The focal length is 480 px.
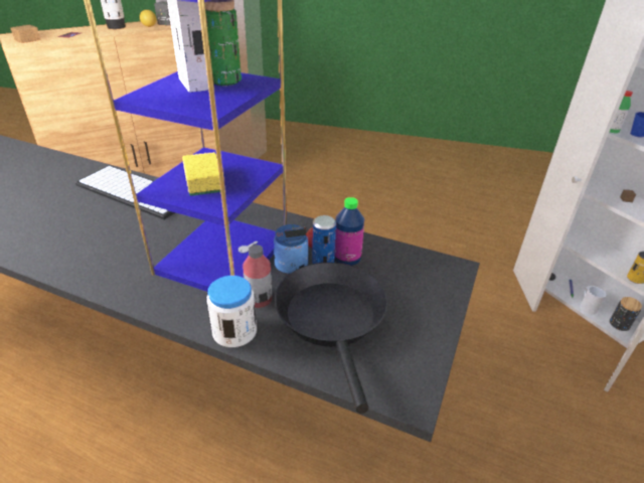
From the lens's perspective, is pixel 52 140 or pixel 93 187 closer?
pixel 93 187

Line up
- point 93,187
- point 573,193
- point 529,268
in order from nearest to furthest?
1. point 93,187
2. point 573,193
3. point 529,268

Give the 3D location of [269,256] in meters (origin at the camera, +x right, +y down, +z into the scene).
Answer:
(-0.130, 0.036, 1.173)

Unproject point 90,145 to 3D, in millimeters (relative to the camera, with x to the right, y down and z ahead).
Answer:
(-1019, -422, 2088)

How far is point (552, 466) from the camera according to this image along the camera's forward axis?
1.575 metres

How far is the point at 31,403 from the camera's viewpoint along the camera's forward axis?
5.638ft

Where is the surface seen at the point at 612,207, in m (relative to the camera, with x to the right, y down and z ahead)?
(1.145, -0.133, 1.874)

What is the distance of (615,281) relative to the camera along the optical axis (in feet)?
7.010

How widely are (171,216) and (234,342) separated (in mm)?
529

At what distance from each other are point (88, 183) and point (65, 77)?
2.481 ft

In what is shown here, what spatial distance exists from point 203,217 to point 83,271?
392mm

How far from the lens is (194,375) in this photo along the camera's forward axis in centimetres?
183.1

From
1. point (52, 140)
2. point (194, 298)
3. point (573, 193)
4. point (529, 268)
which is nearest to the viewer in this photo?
point (194, 298)

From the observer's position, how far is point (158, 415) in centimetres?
169.2

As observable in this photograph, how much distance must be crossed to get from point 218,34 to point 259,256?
0.432 meters

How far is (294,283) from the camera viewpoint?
1073 mm

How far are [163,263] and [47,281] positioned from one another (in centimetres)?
26.1

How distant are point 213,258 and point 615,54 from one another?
1484 millimetres

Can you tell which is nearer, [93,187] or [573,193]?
[93,187]

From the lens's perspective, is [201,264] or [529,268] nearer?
[201,264]

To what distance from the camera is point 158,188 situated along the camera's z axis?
3.339ft

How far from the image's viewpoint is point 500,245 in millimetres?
2566

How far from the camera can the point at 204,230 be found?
1.242 m
